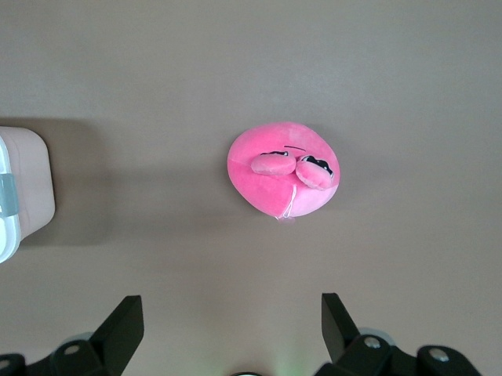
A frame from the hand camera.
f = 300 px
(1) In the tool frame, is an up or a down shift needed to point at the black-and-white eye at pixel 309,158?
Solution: Shift up.
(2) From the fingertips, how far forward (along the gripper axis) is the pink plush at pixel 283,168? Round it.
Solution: 10 inches ahead.
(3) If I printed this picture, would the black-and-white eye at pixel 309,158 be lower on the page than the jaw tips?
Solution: No.
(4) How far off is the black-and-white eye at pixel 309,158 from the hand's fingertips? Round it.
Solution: It's 12 inches.
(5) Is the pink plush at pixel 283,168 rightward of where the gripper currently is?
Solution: Yes.
